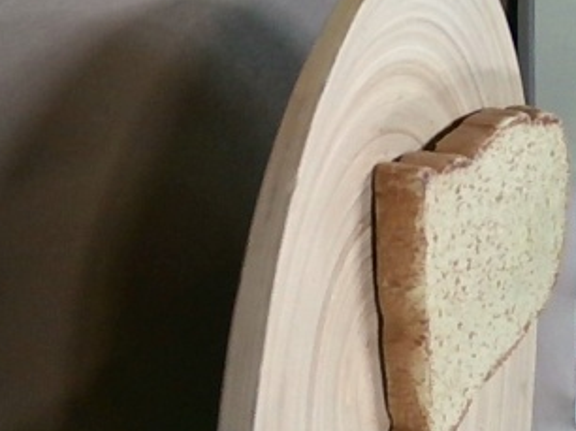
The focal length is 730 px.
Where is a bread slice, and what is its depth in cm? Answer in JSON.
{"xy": [469, 211], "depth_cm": 24.1}
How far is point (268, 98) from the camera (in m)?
0.260
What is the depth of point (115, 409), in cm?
18.9
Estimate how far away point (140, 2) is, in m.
0.195
